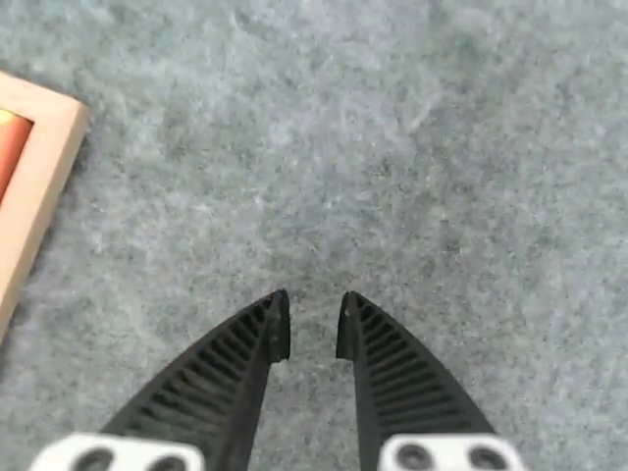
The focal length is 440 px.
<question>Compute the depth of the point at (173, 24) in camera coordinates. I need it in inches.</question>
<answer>In this image, the depth of the point at (173, 24) is roughly 5.5 in.</answer>
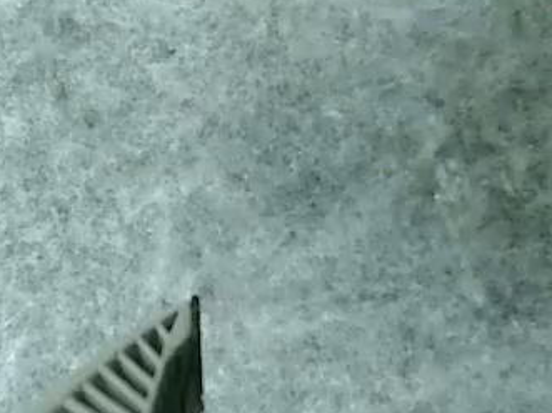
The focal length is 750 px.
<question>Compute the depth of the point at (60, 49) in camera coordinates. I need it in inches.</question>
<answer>In this image, the depth of the point at (60, 49) is roughly 6.2 in.</answer>
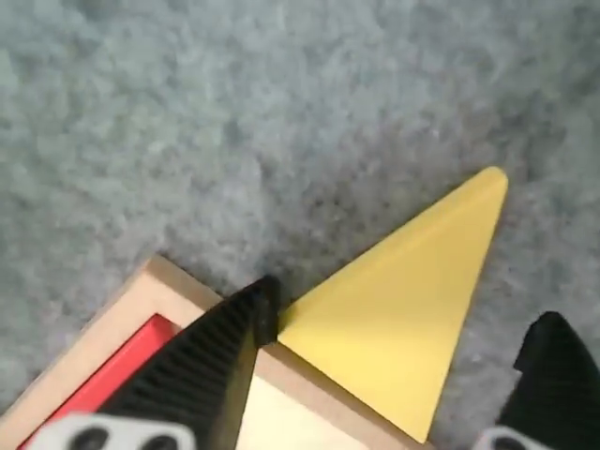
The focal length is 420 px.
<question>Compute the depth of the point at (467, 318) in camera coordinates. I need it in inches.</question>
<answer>In this image, the depth of the point at (467, 318) is roughly 4.6 in.</answer>
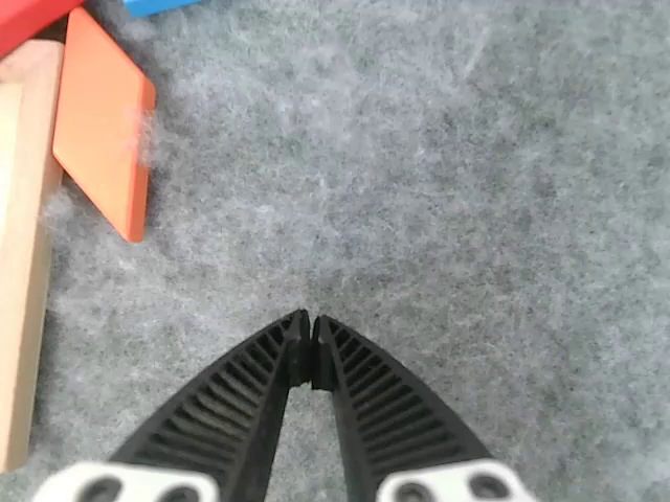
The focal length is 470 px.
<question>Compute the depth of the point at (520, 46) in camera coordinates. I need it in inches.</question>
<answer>In this image, the depth of the point at (520, 46) is roughly 5.5 in.</answer>
